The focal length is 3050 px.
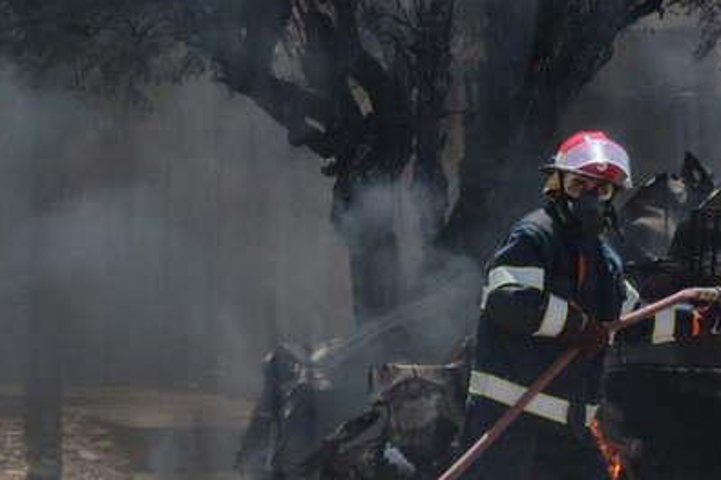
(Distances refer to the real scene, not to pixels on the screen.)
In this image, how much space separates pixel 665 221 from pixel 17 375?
561 inches

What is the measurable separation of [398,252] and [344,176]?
0.59 metres

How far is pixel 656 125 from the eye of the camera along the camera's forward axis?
86.2ft

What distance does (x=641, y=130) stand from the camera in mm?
26349

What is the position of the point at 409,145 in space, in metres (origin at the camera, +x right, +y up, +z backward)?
(0.30, 0.57, -18.42)

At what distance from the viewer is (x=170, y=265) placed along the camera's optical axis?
30163 millimetres

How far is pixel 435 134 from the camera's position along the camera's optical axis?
1840cm

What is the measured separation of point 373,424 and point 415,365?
1.32 ft

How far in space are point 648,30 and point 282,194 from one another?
5.27m

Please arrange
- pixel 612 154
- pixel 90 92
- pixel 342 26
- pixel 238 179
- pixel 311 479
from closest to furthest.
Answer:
pixel 612 154
pixel 311 479
pixel 342 26
pixel 90 92
pixel 238 179

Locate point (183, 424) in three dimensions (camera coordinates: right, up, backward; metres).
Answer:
(-1.41, -1.46, -24.28)

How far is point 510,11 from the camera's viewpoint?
60.7 feet

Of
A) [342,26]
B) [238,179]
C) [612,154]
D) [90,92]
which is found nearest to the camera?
[612,154]

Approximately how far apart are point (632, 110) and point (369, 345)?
440 inches

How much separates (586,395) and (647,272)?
3408 millimetres

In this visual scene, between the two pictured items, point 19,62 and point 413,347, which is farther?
point 19,62

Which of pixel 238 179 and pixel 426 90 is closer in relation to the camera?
pixel 426 90

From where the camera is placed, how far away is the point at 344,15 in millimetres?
17782

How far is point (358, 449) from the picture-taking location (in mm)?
13653

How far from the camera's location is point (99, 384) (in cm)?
2868

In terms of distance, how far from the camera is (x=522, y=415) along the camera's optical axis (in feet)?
35.3

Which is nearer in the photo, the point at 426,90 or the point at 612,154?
the point at 612,154

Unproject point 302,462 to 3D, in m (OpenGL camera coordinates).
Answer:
(-0.27, -1.02, -14.04)
